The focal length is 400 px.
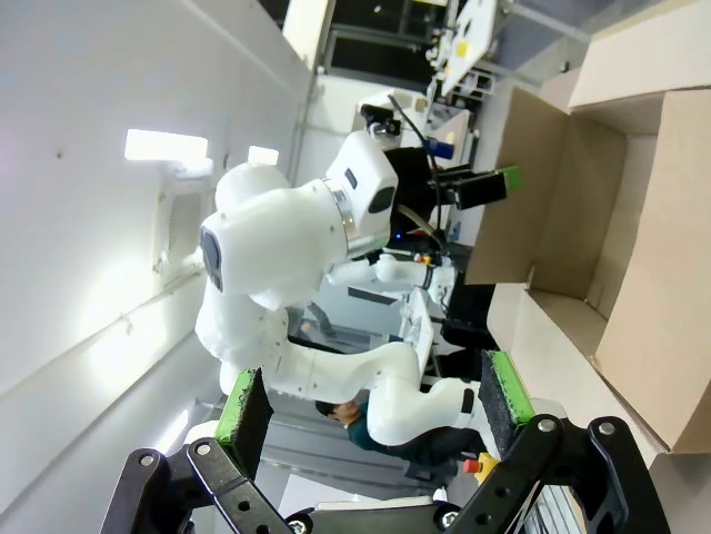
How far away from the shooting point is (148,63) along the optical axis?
202.5 cm

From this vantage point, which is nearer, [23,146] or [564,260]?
[564,260]

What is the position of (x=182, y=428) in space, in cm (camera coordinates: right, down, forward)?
(-163.9, 144.1, 341.7)

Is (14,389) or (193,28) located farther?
(193,28)

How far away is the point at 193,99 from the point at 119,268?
1370 mm

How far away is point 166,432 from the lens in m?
3.277

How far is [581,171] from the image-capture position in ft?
1.513

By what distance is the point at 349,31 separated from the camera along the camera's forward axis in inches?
213.71

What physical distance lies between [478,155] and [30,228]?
4.331 meters

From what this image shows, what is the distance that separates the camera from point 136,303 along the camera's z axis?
2580 mm

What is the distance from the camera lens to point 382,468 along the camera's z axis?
3.423 meters

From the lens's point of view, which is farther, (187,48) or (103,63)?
(187,48)

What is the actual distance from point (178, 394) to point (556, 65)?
4261 mm

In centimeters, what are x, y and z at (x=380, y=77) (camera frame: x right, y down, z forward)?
(37.6, -299.6, 557.6)

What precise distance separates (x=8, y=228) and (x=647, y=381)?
6.967 feet

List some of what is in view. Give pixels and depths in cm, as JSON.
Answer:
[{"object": "box", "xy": [623, 224], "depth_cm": 44.5}]

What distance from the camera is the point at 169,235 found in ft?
9.402

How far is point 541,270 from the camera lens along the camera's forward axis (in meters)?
0.506
